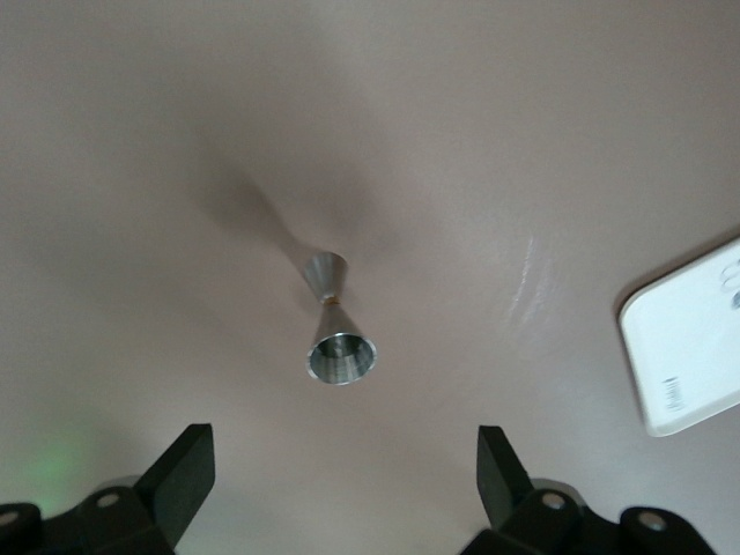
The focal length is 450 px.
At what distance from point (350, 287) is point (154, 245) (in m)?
0.169

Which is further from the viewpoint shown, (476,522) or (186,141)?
(476,522)

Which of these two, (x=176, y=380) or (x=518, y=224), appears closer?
(x=518, y=224)

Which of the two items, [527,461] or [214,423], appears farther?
[527,461]

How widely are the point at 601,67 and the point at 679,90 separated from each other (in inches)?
3.09

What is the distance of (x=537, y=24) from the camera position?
316 mm

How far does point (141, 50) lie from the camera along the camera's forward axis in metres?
0.283

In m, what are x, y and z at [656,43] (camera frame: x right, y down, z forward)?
(0.215, -0.182, 0.339)

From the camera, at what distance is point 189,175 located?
0.332 m

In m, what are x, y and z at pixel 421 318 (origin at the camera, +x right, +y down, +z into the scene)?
(0.048, 0.036, 0.452)

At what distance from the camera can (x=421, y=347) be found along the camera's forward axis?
1.558 ft

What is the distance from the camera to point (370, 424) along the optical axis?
53.2 centimetres

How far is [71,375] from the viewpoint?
0.414 meters

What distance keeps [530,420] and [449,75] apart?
0.448m

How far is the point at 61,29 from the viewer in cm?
27.0

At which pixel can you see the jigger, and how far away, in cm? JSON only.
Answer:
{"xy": [333, 328], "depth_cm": 30.7}

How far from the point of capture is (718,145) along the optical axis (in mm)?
399

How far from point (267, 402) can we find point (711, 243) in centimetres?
49.8
